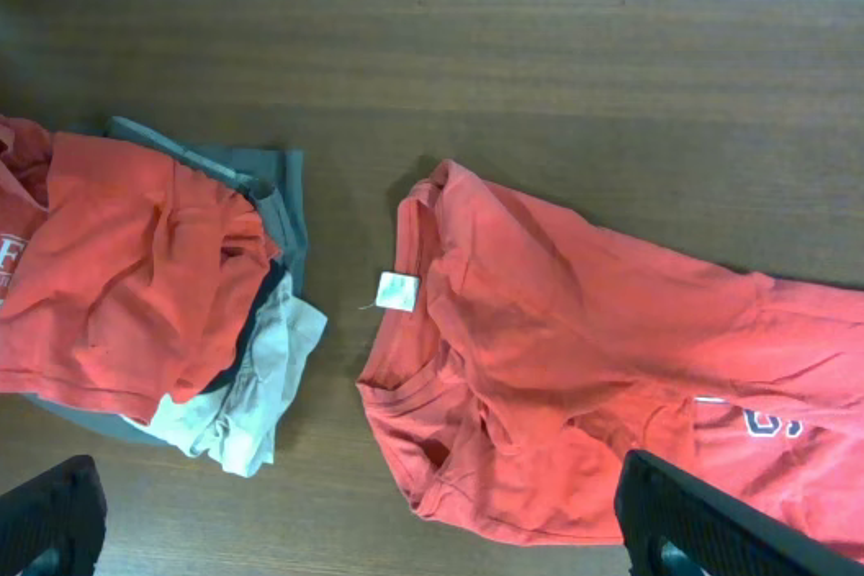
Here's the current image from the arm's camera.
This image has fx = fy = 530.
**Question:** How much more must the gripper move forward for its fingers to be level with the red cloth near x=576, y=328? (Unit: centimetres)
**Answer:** approx. 32.0 cm

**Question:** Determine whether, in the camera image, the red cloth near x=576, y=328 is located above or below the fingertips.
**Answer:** above

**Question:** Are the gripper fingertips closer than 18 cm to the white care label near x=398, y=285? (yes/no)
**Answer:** no

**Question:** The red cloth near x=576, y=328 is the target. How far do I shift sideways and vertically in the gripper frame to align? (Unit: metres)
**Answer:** right 0.179 m; down 0.151 m

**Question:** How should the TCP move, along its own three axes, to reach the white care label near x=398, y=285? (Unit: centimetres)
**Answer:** right 3.0 cm; down 13.9 cm; forward 37.7 cm

